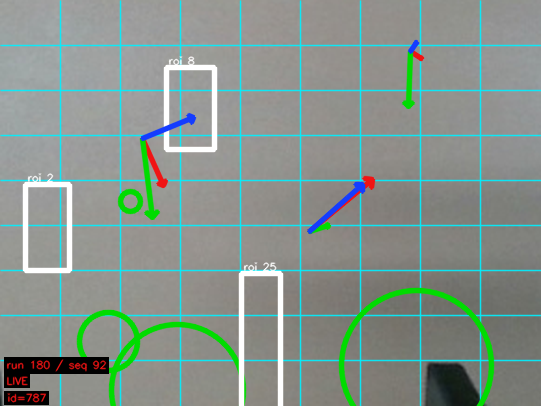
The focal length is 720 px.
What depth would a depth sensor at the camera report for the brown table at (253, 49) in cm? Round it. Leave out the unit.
52

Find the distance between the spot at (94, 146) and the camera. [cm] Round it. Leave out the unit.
52

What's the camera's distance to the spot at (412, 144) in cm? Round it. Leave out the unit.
53

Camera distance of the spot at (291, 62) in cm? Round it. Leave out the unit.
52

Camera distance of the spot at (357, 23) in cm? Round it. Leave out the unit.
52

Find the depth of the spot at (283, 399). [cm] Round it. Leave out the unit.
55

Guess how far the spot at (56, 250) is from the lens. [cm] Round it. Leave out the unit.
53

